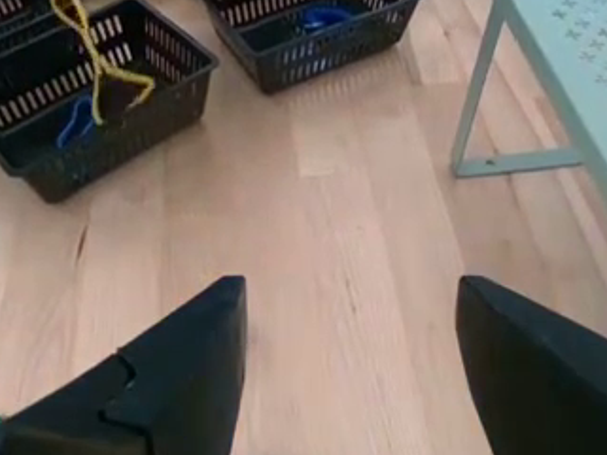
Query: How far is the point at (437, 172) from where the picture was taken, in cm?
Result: 42.8 cm
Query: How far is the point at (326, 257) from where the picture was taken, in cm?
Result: 38.7 cm
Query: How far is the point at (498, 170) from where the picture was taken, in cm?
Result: 42.6 cm
